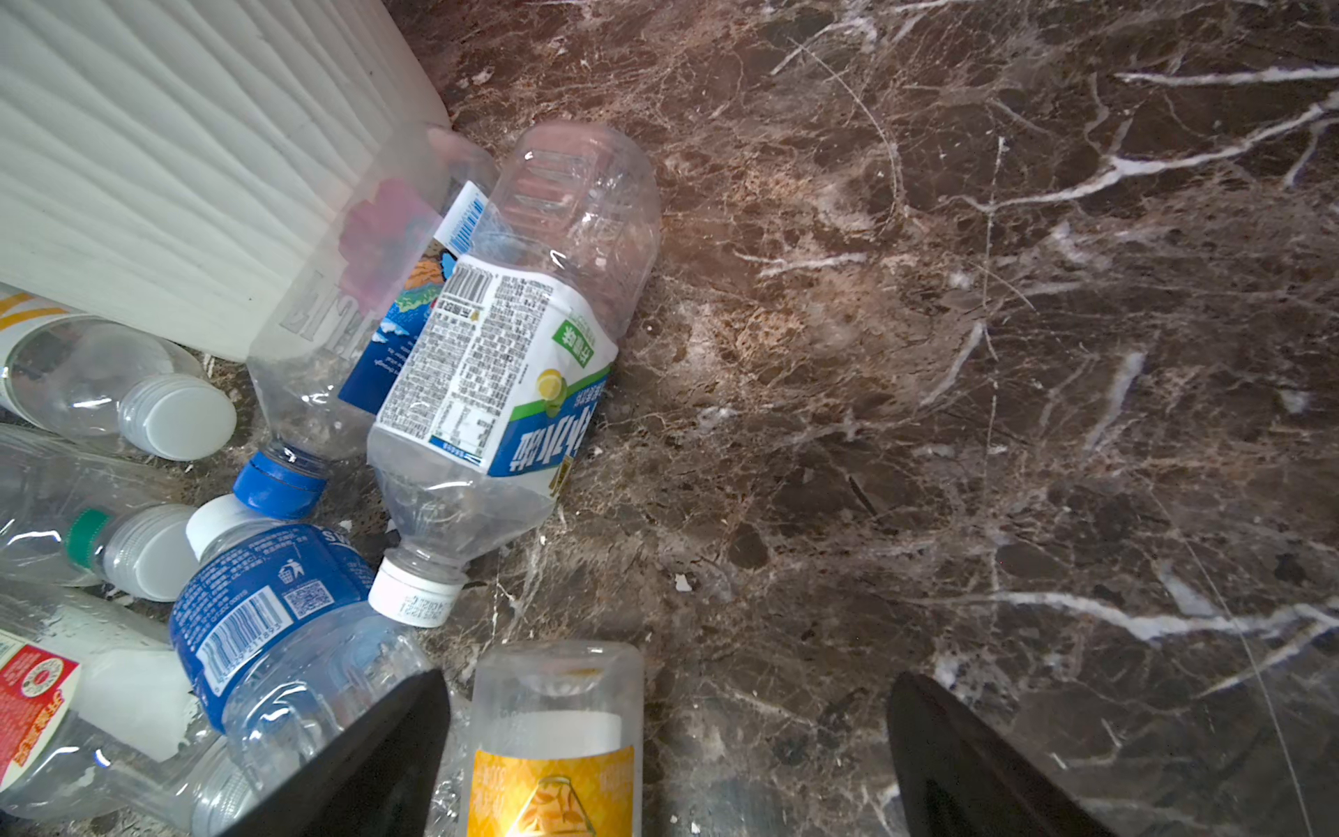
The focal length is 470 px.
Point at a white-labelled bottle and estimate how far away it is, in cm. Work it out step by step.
Location: (485, 413)
Opposite edges: (395, 618), (614, 130)
Apparent size = sqrt((614 - 395)**2 + (618 - 130)**2) = 535 px
Actual size ~ 19.8 cm
Depth = focal length * actual size / apparent size = 470 * 19.8 / 535 = 17.4 cm
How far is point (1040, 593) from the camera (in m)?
0.16
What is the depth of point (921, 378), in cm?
19.4
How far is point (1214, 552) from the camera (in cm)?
15.6
